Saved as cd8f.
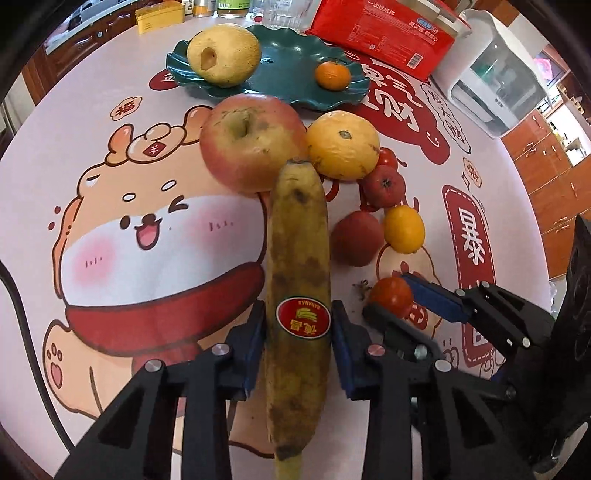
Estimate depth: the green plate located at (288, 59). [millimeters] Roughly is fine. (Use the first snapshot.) 216
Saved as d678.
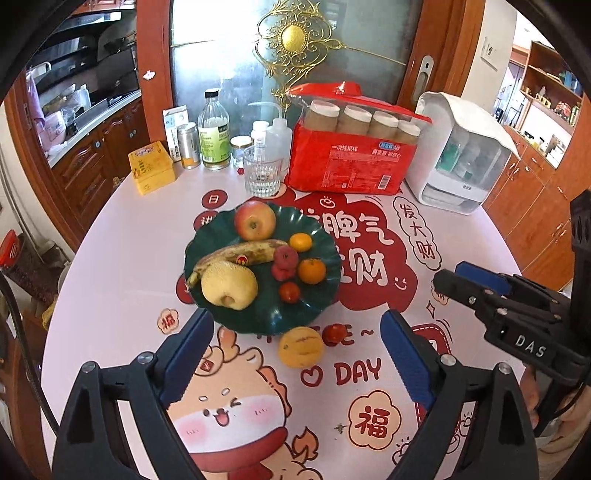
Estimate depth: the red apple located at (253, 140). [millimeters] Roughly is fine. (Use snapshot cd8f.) 103
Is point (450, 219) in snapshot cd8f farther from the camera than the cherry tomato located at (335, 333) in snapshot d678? No
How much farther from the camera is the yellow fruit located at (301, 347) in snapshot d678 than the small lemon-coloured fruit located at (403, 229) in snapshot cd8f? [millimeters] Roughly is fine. 93
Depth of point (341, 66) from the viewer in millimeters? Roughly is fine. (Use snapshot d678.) 413
